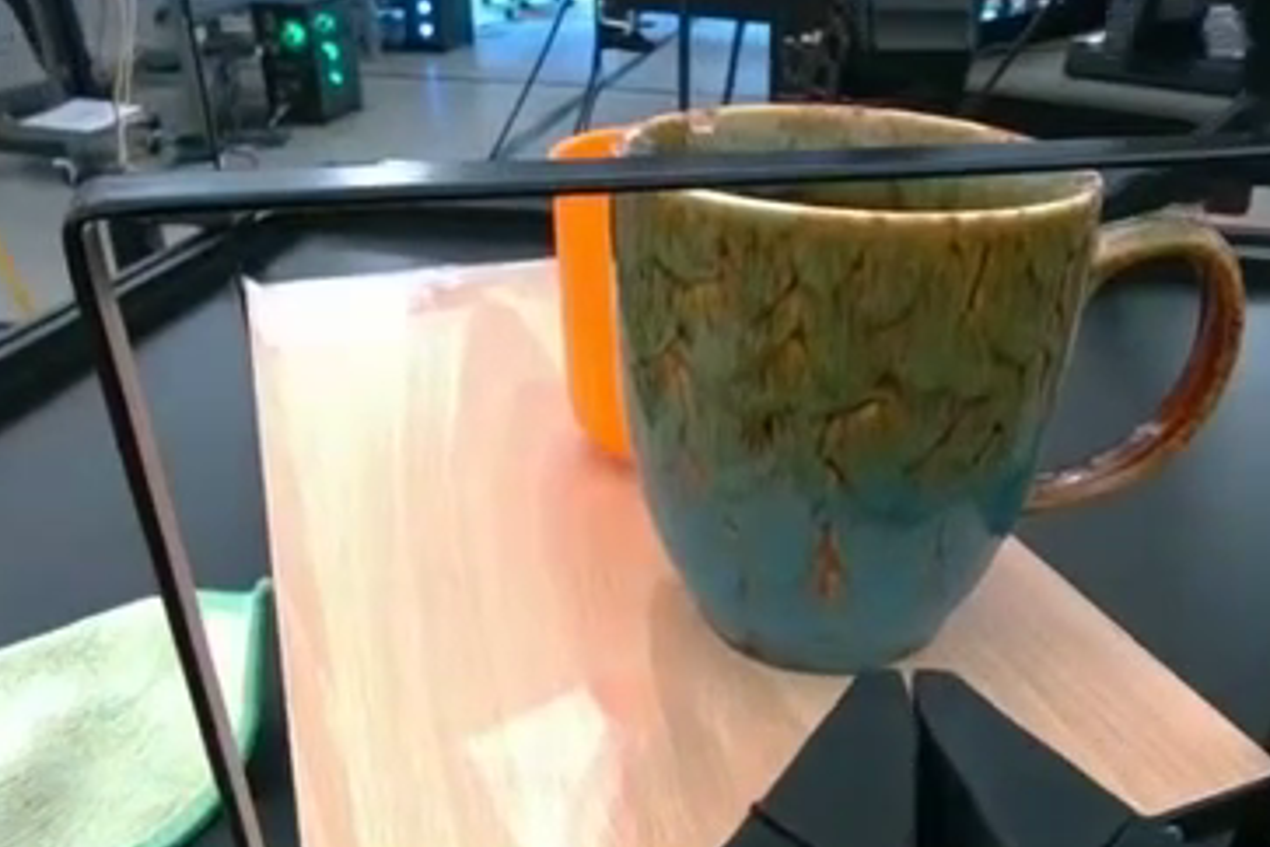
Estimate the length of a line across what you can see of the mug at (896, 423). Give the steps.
True span ~ 14.2 cm
Edges: (631, 438), (1211, 407)
Span in the image = sqrt((1211 - 631)**2 + (438 - 407)**2) = 581 px
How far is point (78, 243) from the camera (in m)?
0.109
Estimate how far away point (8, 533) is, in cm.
39.8
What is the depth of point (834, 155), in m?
0.138
